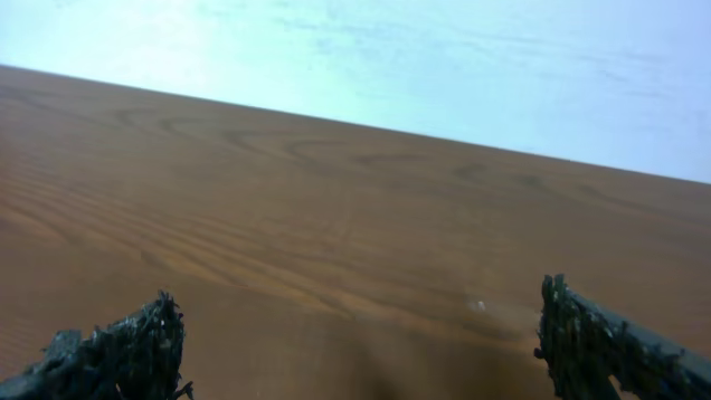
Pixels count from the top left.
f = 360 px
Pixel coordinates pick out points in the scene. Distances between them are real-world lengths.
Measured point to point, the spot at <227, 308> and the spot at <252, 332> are 3.3 cm apart.
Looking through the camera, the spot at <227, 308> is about 30.2 cm away.
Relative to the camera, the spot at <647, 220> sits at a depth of 43.4 cm.
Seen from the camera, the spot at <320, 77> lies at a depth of 55.8 cm.
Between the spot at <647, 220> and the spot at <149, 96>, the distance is 76.8 cm.
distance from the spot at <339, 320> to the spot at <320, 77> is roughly 38.9 cm
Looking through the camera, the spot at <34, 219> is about 37.2 cm away.
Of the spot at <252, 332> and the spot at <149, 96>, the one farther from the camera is the spot at <149, 96>.
